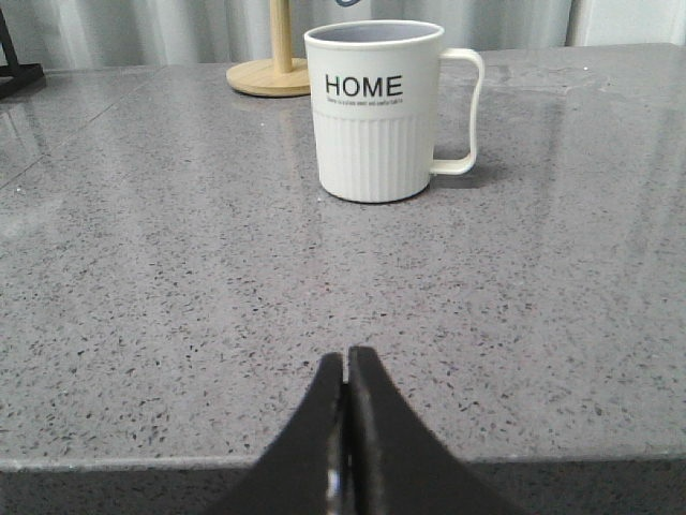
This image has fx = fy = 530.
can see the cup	Yes
